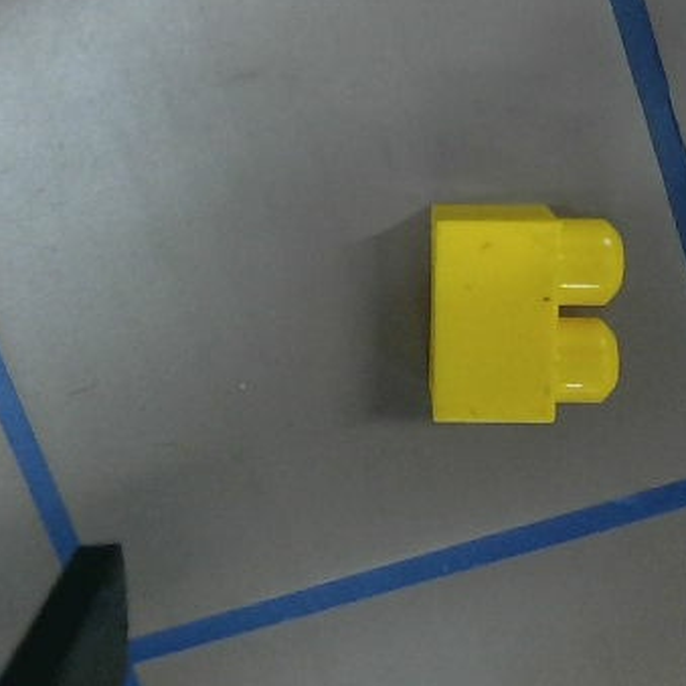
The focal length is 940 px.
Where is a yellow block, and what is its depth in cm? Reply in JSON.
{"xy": [508, 266], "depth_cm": 27.6}
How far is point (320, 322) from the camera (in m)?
0.32
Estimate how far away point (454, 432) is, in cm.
32.0
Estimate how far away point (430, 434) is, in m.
0.32
